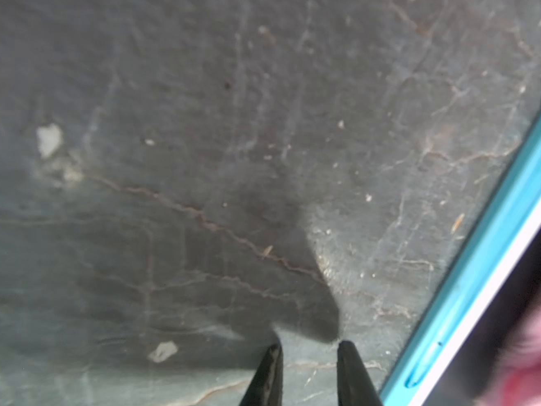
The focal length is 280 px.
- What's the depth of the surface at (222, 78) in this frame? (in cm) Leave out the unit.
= 5.8
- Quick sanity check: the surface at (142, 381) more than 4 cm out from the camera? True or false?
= True
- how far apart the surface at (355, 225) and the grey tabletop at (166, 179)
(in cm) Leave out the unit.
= 5.1
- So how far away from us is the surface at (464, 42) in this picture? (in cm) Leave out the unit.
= 6.2
